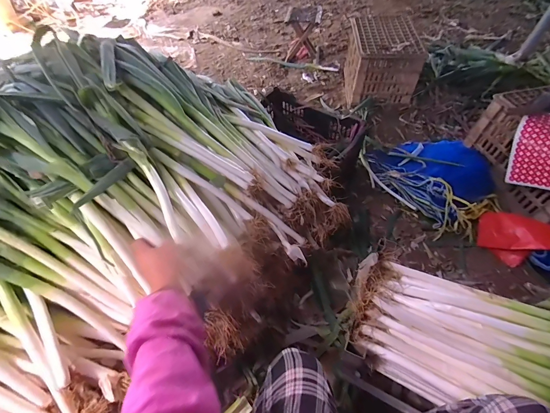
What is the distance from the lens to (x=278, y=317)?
90.2cm

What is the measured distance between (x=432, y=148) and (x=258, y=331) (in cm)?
110.6

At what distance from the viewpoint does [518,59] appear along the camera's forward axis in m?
1.801

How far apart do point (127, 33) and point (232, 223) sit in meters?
2.383

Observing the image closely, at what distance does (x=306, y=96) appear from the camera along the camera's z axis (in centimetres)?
165.5

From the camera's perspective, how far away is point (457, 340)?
571 millimetres

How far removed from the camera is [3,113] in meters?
0.561

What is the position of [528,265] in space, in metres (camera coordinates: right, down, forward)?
(0.910, 0.210, 0.981)

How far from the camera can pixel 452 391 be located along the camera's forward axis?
52.3 centimetres

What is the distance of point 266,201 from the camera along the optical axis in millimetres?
817

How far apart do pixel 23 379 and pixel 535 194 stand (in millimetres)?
1578

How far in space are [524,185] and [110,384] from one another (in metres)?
1.407

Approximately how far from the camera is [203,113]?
79.5 centimetres

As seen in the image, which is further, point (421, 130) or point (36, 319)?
point (421, 130)

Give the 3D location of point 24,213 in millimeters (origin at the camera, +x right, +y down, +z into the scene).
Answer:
(-536, 14, 584)

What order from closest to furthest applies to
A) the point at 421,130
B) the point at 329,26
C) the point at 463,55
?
the point at 421,130, the point at 463,55, the point at 329,26

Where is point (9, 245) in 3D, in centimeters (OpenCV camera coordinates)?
(-54.4, 7.9, 55.9)

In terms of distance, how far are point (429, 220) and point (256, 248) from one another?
0.767m

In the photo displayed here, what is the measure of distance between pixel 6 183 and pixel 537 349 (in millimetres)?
1135

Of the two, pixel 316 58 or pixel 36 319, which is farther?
pixel 316 58

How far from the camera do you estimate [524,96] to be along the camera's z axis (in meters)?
1.098

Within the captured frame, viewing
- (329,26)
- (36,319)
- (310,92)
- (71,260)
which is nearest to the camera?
(36,319)

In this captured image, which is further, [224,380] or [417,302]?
[224,380]
